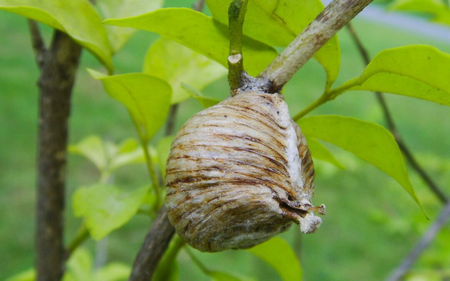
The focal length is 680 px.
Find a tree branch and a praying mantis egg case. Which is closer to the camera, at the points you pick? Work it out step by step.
Tree branch: pixel (52, 151), depth ~ 14.0 cm
Praying mantis egg case: pixel (241, 174), depth ~ 9.5 cm
Depths: 9.5 < 14.0
Closer to the camera: praying mantis egg case
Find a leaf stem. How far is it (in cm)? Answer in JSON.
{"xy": [149, 165], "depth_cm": 13.3}
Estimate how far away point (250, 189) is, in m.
0.094
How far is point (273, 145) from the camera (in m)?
0.096
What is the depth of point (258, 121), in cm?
9.7
